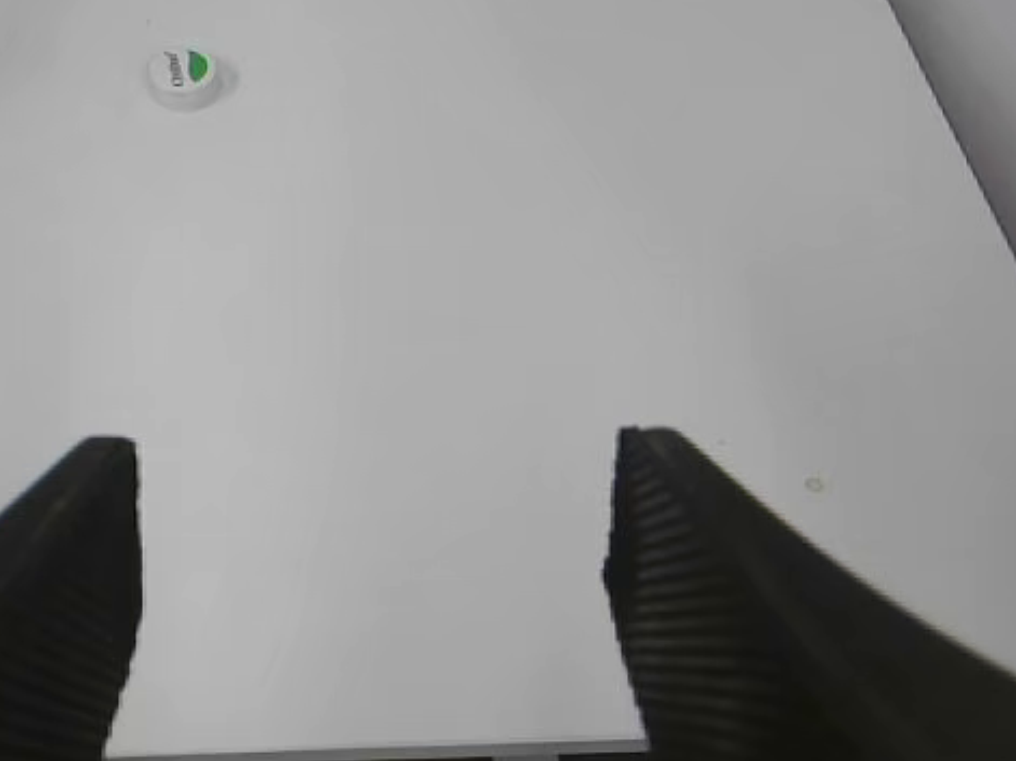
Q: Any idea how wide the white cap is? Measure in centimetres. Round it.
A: Close to 3 centimetres.
